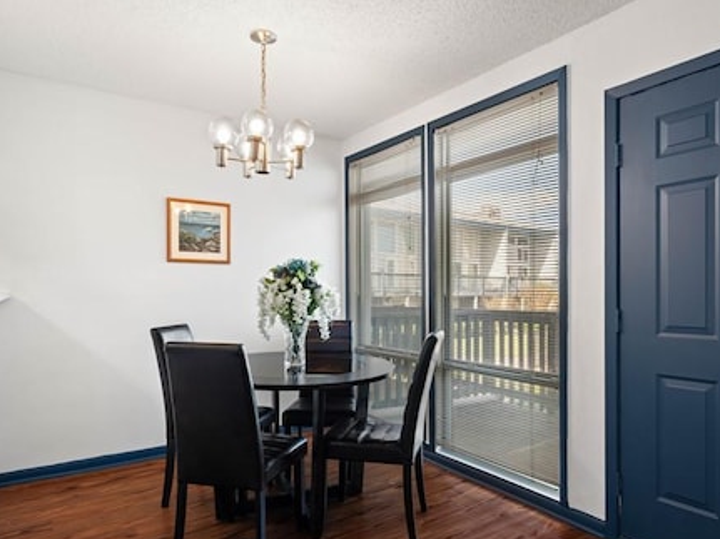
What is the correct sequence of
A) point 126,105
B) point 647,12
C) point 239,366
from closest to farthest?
point 239,366, point 647,12, point 126,105

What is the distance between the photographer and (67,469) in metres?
3.30

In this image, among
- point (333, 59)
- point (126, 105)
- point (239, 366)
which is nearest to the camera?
point (239, 366)

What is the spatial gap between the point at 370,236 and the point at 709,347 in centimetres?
273

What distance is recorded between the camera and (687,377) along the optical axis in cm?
217

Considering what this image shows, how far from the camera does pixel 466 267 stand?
3.38 meters

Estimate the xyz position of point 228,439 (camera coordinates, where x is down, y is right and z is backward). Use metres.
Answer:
(0.71, -0.54, -2.08)

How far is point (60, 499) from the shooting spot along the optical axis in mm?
2899

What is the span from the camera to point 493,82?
3199 millimetres

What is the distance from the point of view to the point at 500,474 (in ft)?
10.0

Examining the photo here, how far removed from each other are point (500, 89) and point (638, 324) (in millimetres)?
1631

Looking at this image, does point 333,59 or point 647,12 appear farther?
point 333,59

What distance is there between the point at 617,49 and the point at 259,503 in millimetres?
2673

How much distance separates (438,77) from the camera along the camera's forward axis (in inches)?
130

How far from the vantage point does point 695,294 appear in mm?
2159

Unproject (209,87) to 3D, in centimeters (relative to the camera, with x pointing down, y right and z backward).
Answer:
(-120, -99, -349)

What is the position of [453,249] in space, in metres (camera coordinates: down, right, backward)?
(-0.13, 0.65, -3.50)

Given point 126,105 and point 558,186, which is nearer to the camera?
point 558,186

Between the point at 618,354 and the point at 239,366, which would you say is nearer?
the point at 239,366

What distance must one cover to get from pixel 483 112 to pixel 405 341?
5.69ft

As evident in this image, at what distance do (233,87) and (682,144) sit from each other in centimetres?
266

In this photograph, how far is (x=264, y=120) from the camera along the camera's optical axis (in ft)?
8.76

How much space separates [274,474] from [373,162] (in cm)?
285
